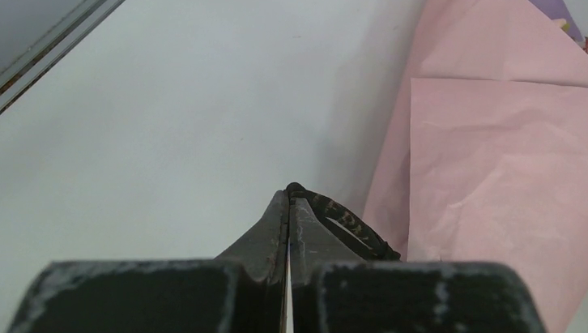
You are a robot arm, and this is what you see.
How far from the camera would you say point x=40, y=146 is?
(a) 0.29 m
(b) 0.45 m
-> a
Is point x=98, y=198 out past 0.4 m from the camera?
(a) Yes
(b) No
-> b
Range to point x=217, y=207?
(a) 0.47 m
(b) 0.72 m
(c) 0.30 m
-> c
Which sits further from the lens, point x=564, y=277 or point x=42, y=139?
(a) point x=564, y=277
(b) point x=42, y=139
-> b
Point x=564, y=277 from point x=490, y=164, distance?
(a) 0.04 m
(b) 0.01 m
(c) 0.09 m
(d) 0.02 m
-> c
